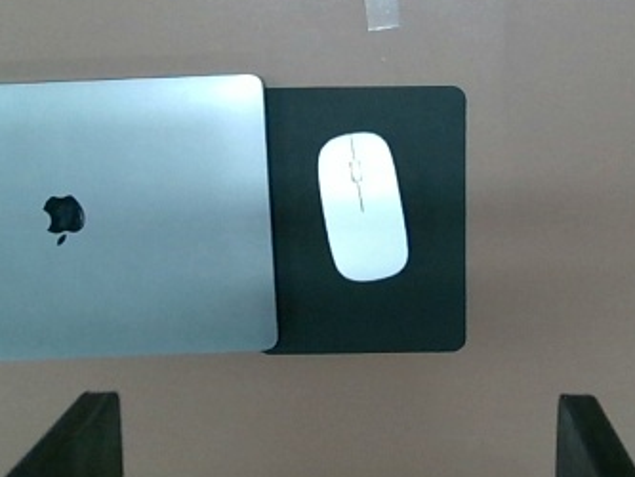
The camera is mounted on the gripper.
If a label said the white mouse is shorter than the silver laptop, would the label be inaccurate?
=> no
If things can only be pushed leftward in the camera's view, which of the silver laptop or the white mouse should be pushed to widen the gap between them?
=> the silver laptop
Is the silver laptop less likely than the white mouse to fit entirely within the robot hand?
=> yes
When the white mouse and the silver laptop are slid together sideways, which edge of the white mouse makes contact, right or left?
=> left
